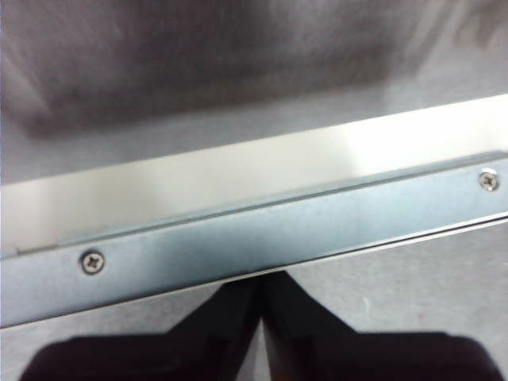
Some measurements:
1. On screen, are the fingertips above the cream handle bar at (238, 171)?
No
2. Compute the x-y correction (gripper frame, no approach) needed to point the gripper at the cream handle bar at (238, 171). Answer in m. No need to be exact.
left: 0.01; up: 0.03
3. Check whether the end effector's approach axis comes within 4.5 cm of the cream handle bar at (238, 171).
Yes
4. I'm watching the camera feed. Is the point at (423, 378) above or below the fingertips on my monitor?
Below
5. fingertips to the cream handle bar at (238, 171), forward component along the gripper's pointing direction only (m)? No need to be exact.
0.02
